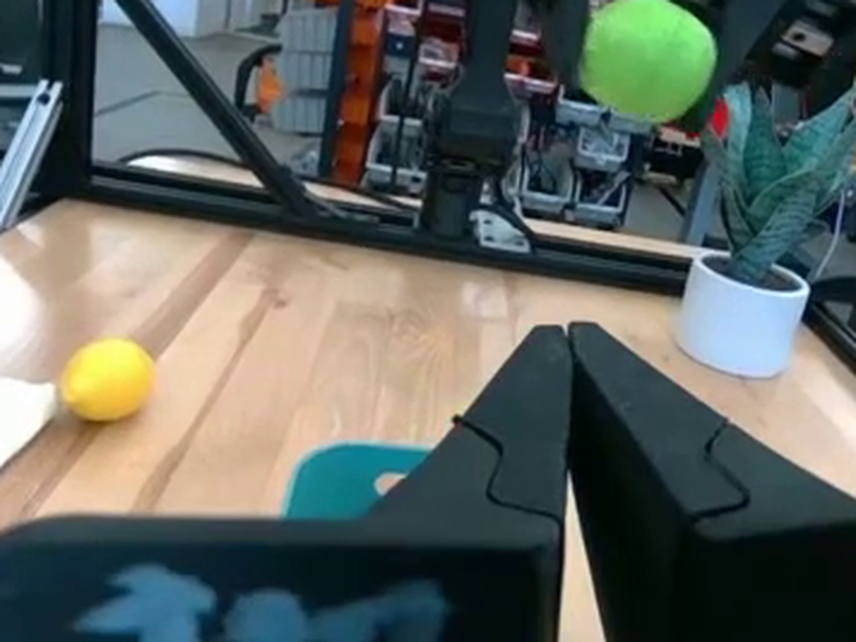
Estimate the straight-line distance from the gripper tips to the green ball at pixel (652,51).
19.6 centimeters
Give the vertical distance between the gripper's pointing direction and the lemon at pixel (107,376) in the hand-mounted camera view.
down by 14.9 centimeters
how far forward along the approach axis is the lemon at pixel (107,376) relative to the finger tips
23.0 centimeters
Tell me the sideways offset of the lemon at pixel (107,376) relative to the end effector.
left by 19.7 centimeters
